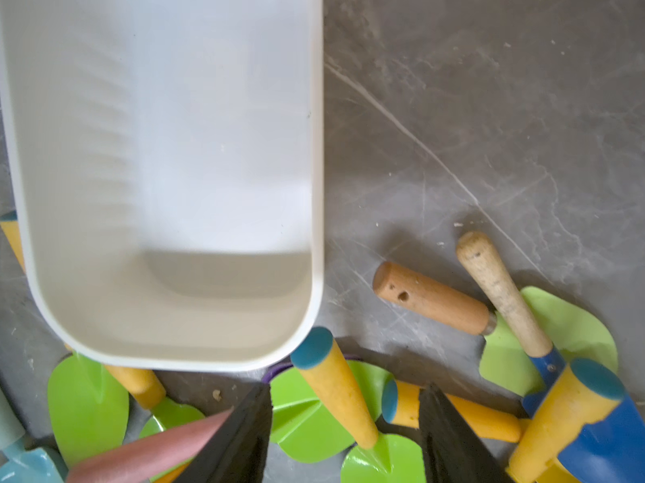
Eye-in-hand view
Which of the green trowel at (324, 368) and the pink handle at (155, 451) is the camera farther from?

The pink handle is more distant.

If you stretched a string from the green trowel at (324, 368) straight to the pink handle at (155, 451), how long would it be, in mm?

The distance is about 123 mm.

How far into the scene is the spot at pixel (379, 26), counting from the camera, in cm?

That's 18.3 cm.

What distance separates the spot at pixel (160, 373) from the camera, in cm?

Somewhere near 23.6 cm.

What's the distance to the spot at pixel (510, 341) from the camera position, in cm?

19.2 cm or so.

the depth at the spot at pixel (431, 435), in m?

Roughly 0.079 m.

